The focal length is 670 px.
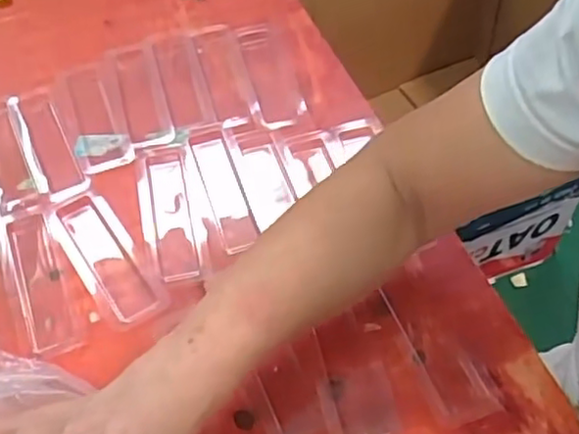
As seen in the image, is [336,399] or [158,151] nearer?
[336,399]

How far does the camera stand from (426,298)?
0.487 metres

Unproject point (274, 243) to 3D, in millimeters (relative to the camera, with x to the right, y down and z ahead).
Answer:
(-9, 16, 390)

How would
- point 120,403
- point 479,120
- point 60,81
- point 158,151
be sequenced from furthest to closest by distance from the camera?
point 60,81 > point 158,151 > point 479,120 > point 120,403

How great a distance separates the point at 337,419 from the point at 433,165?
6.83 inches

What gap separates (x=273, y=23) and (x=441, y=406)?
1.330 ft

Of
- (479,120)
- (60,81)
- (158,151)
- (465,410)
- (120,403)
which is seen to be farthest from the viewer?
(60,81)

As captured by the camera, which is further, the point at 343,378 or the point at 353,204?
the point at 343,378

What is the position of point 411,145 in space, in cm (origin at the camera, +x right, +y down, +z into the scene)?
(7.0, -4.0, 39.0)

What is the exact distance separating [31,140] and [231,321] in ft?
1.050

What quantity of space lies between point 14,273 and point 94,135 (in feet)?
0.504

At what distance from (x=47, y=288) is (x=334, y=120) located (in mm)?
272

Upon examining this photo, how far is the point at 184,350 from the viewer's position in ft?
1.189

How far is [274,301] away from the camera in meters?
0.380

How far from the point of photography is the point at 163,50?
0.657 metres

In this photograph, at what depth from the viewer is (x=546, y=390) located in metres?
0.433

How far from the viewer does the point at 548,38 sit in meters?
0.327

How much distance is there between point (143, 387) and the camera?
0.350m

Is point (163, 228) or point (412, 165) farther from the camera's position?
point (163, 228)

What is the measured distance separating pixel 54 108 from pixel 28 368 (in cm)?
25.9

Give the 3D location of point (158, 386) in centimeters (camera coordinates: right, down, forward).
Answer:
(-7.1, 9.1, 35.1)

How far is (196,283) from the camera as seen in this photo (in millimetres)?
486

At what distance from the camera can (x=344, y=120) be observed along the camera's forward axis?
1.888ft
